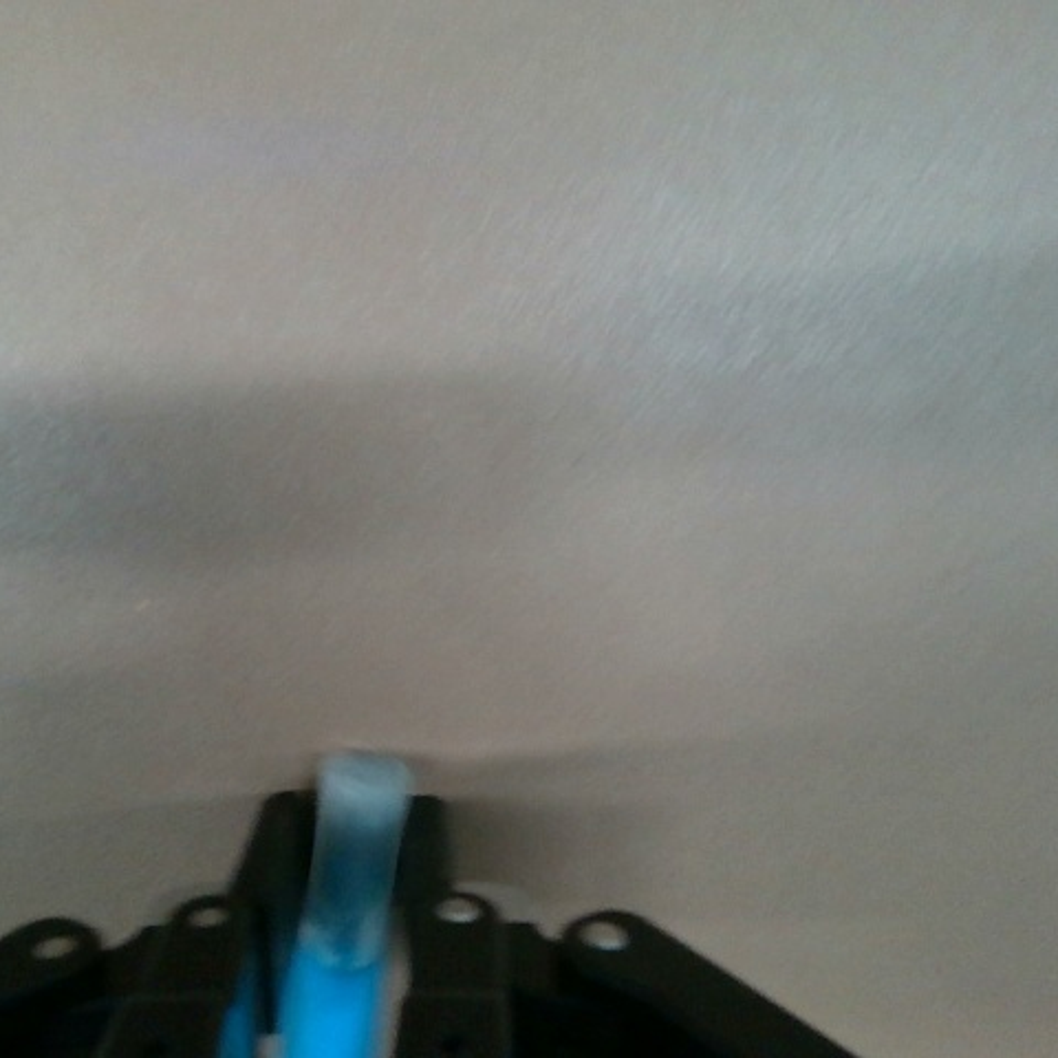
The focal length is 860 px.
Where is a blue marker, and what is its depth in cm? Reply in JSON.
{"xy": [333, 990], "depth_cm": 13.8}
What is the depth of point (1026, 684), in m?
0.150
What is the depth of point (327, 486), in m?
0.146
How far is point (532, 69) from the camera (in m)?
0.135
